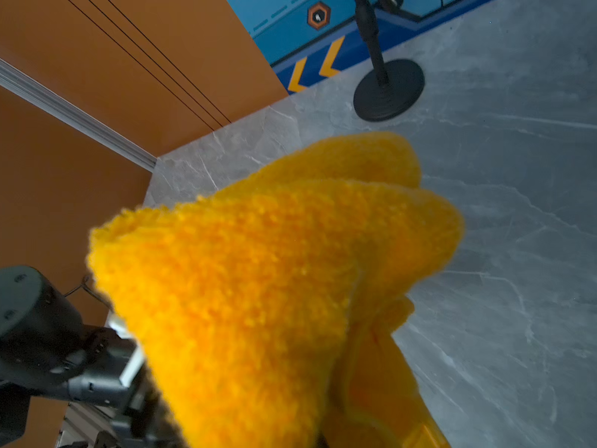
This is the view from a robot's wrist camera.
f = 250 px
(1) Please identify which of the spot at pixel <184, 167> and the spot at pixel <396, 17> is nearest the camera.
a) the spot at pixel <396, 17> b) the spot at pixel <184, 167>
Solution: a
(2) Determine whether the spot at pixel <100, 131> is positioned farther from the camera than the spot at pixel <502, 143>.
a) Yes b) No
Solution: a
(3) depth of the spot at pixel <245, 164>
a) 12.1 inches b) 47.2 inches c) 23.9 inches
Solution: c
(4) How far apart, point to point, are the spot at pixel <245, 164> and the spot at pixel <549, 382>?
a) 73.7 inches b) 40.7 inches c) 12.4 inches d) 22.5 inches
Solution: d
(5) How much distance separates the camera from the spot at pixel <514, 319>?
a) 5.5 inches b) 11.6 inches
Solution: b
